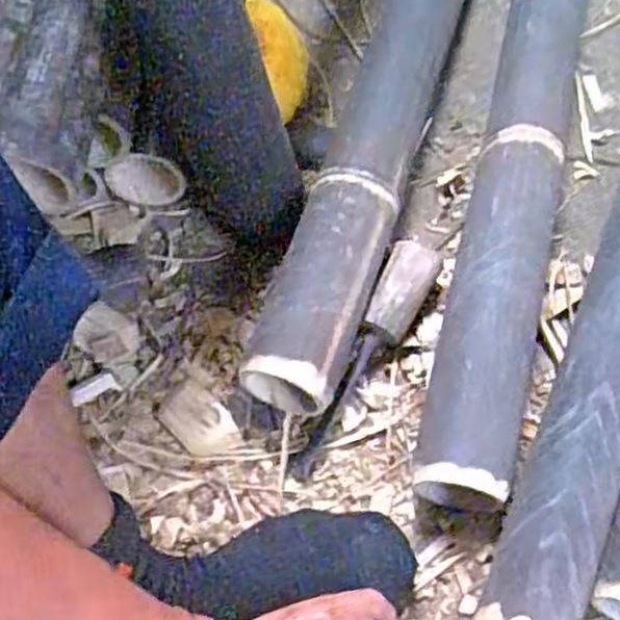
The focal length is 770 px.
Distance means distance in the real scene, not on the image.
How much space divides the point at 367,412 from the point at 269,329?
0.107m

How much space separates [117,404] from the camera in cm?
59.0

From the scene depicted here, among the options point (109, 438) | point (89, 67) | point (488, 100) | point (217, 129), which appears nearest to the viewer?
point (89, 67)

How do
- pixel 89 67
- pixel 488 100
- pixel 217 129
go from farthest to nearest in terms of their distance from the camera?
pixel 488 100
pixel 217 129
pixel 89 67

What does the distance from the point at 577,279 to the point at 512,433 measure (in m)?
0.165

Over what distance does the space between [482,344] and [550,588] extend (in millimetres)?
175

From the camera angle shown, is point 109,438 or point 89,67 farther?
point 109,438

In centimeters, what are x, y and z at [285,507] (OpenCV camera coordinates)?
(-1.8, 14.5, 56.0)

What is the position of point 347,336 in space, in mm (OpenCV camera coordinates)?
(28, 20, 566)

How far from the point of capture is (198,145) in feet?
2.122

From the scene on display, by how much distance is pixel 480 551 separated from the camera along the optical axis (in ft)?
1.766

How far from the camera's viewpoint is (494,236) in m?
0.589

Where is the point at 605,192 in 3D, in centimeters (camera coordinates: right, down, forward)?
(26.0, -10.2, 68.5)

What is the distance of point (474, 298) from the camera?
0.581 meters

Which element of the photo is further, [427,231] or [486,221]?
[427,231]

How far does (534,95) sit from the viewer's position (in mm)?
728

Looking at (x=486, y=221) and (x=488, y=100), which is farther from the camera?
(x=488, y=100)

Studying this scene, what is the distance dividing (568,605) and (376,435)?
183 mm

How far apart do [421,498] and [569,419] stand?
0.120 metres

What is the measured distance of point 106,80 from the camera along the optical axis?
0.544 metres

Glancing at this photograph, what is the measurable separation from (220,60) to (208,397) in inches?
10.23

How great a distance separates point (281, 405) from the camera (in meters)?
0.584

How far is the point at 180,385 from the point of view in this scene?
0.600 metres
